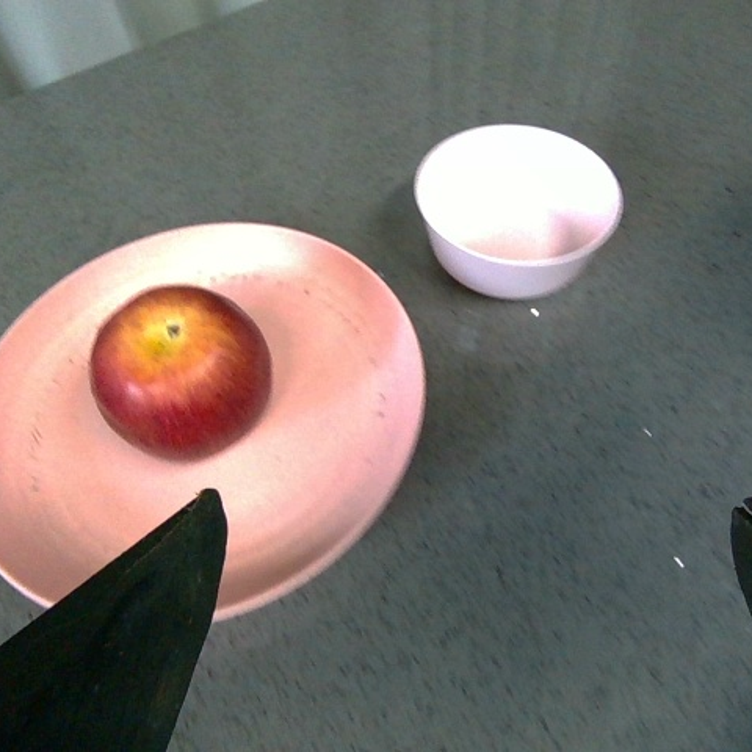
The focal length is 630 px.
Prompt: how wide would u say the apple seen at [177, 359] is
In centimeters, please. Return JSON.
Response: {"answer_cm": 7.5}

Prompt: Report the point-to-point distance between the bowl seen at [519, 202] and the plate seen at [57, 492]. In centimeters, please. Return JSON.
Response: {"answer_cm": 31.3}

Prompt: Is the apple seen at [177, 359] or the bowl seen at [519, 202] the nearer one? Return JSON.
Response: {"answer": "apple"}

